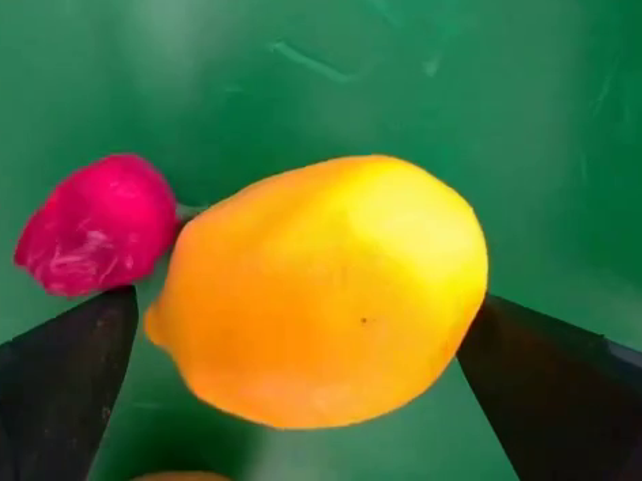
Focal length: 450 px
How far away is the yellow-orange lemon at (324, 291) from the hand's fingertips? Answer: 35mm.
